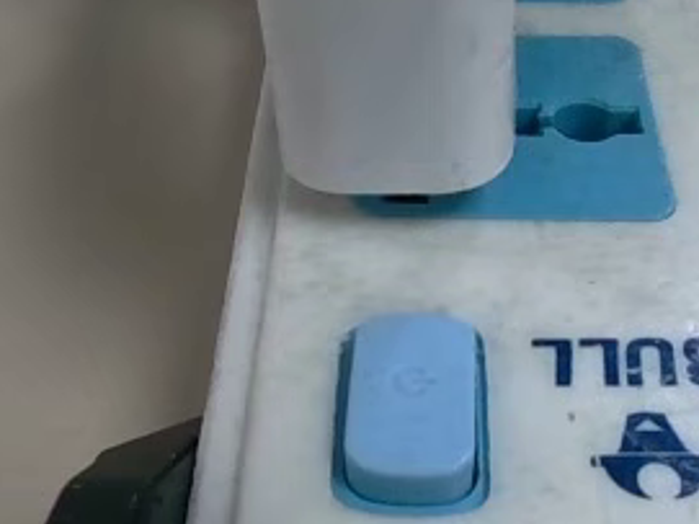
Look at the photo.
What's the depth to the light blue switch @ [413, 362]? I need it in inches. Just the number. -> 3.5
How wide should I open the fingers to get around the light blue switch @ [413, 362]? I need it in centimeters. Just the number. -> 1.1
